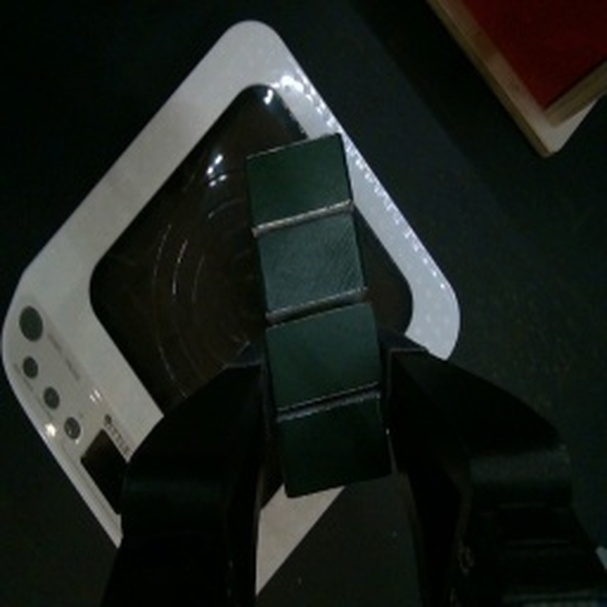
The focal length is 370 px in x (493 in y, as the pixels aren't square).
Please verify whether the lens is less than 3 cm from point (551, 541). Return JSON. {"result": false}
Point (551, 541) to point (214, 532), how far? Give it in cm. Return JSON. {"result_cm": 6.2}
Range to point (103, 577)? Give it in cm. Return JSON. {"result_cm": 20.7}
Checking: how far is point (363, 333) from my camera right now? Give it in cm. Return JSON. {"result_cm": 12.1}
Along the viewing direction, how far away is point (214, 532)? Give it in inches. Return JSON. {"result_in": 2.8}
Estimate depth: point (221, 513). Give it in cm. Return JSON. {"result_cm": 7.1}
